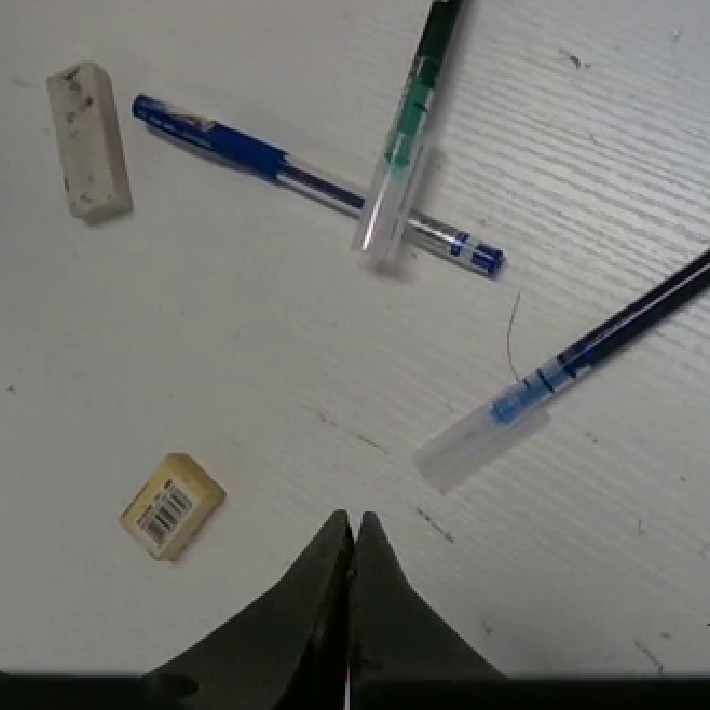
Prompt: Which is closest to the pincers, the whitish eraser seen at (78,93) or the blue pen seen at (510,413)?
[1] the blue pen
[2] the whitish eraser
Response: 1

